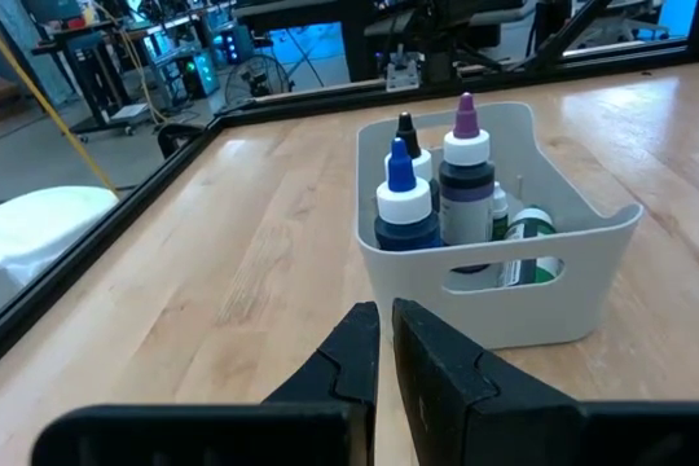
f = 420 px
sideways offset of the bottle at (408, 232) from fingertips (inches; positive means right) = +0.9
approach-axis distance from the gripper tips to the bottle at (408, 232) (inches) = 4.2
